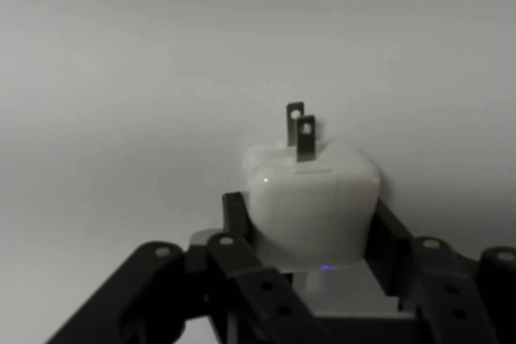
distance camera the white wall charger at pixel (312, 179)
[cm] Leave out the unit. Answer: 13.9
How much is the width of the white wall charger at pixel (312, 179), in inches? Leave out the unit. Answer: 1.8
